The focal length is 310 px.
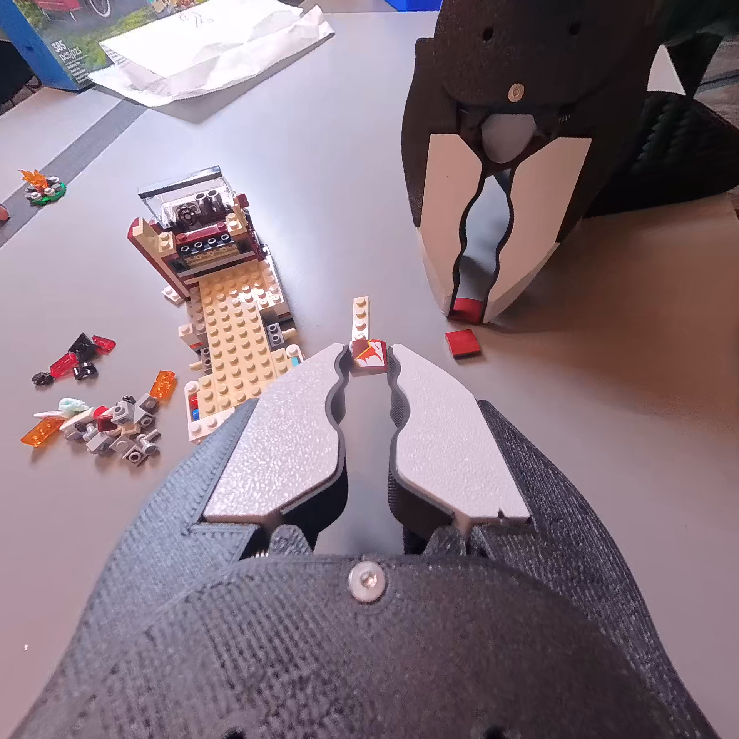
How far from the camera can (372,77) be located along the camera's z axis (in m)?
0.364

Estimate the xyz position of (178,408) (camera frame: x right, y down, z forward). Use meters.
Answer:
(-0.112, 0.023, 0.181)

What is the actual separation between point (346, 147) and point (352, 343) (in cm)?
25.7

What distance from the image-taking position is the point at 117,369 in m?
0.197

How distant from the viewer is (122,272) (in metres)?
0.238

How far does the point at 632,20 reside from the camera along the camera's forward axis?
10.7cm

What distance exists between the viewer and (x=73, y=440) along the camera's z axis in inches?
6.91

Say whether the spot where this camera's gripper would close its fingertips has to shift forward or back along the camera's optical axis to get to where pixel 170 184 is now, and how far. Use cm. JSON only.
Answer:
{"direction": "forward", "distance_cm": 3.7}

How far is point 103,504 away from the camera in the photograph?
15.8 centimetres

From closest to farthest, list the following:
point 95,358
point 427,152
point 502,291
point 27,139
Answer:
point 427,152, point 502,291, point 95,358, point 27,139

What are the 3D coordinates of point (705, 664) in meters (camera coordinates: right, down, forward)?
(0.126, 0.111, 0.116)

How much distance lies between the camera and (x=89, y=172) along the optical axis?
308 millimetres

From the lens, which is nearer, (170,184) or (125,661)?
(125,661)

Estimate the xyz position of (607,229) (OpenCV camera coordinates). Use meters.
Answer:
(0.172, -0.101, 0.224)

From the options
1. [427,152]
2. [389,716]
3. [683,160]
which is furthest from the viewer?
[683,160]

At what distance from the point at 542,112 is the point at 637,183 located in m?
0.151

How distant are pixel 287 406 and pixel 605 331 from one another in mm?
194

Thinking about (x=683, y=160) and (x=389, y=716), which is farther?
(x=683, y=160)

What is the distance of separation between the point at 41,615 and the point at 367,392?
0.178 m

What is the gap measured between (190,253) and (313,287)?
0.076m

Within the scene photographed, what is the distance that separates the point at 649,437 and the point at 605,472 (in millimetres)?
32

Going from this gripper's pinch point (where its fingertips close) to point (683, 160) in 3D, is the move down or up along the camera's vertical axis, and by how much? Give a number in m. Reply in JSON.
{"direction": "up", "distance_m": 0.141}

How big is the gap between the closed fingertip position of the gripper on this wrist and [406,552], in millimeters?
93

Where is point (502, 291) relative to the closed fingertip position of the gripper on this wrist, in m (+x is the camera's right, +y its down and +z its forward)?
(0.073, -0.033, 0.024)

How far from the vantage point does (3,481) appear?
16.7 centimetres

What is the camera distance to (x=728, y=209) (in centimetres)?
22.5

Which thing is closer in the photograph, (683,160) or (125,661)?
(125,661)
